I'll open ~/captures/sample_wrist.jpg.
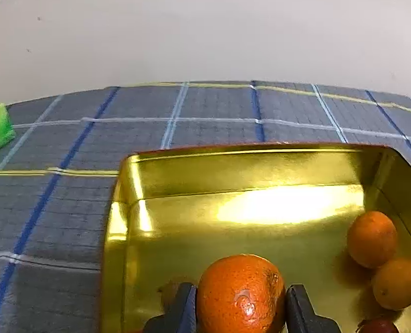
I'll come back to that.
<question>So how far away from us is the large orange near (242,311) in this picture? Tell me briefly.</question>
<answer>About 9.6 centimeters from the camera.</answer>
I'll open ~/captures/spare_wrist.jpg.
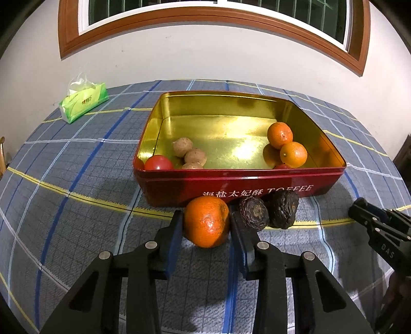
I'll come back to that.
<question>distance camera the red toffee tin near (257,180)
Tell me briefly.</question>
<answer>The depth is 12.6 centimeters.</answer>
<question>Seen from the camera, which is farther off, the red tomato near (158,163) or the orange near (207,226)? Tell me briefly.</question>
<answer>the red tomato</answer>
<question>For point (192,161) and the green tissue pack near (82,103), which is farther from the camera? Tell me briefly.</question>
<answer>The green tissue pack near (82,103) is the farther one.</answer>
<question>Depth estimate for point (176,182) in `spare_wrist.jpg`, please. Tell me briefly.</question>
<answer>It's roughly 12.3 centimeters from the lens.</answer>
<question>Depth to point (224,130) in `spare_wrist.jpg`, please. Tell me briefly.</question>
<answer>About 24.0 centimeters from the camera.</answer>
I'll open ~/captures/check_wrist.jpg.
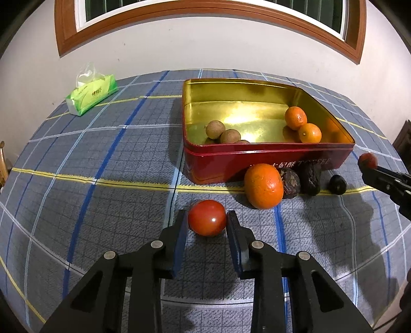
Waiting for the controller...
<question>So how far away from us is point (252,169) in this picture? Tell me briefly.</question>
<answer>Estimated at 13.2 centimeters.</answer>
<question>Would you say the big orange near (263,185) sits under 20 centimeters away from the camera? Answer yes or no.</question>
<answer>yes</answer>
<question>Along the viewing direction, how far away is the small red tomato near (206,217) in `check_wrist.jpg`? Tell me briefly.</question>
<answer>The small red tomato near (206,217) in `check_wrist.jpg` sits about 11.0 centimeters away.</answer>
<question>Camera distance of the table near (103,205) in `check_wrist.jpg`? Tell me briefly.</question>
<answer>Maybe 14.2 centimeters.</answer>
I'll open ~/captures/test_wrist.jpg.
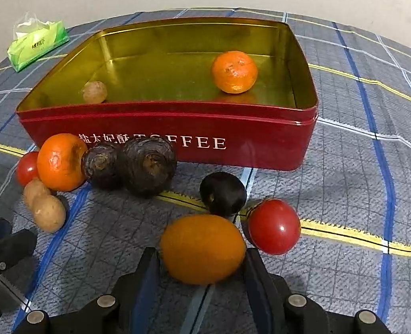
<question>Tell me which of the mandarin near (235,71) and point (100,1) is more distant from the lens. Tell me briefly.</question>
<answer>The more distant is point (100,1).</answer>
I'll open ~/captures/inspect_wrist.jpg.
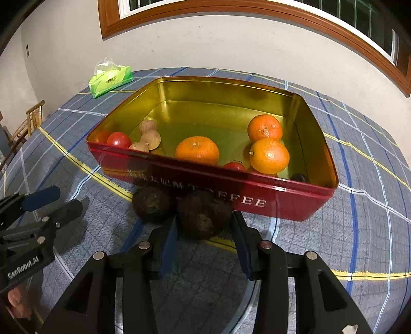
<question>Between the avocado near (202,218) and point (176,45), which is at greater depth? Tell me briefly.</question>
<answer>My answer is point (176,45).</answer>
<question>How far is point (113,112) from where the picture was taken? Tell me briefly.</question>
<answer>It's about 16.0 centimeters away.</answer>
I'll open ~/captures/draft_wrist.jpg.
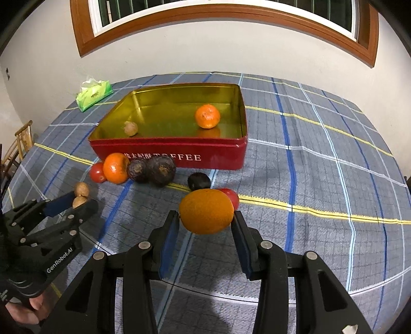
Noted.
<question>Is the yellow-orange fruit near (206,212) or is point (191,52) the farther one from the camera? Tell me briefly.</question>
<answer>That's point (191,52).</answer>
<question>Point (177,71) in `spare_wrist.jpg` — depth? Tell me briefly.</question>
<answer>It's about 52.1 centimeters away.</answer>
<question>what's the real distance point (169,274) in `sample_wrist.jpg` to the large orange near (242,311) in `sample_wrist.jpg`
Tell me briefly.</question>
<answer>Best guess: 11.1 centimeters.</answer>
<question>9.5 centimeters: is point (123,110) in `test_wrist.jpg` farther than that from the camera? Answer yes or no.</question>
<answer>yes</answer>
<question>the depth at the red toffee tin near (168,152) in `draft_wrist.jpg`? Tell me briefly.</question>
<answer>That's 19.0 centimeters.</answer>
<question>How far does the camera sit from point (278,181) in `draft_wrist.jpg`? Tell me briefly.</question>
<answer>It's 18.7 centimeters away.</answer>
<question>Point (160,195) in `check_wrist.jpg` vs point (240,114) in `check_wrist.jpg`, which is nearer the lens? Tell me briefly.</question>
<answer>Point (160,195) in `check_wrist.jpg`, it seems.</answer>
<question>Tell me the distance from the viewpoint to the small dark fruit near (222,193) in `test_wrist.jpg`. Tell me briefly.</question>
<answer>That's 13.1 centimeters.</answer>
